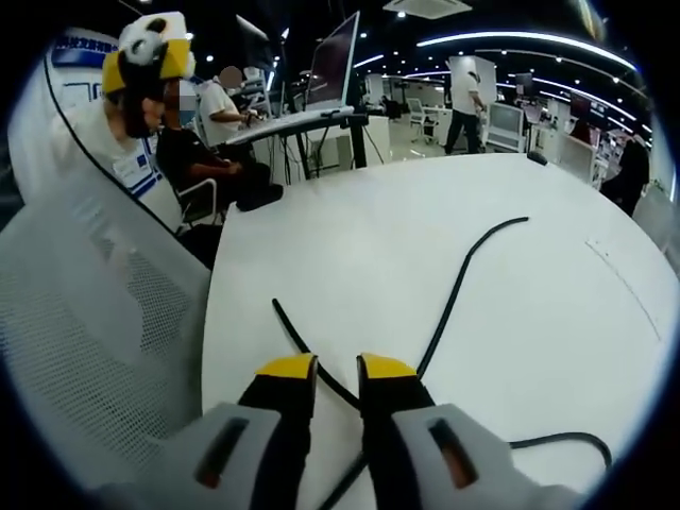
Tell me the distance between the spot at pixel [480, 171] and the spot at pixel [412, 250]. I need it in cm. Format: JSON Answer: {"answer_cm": 39.0}
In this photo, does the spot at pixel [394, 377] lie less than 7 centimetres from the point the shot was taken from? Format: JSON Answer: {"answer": false}
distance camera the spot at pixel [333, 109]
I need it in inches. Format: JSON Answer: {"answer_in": 15.4}
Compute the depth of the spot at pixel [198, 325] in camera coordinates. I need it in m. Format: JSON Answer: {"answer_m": 0.210}
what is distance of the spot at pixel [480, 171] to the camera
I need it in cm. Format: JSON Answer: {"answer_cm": 45.3}
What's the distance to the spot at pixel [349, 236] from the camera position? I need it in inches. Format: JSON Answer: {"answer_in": 11.5}
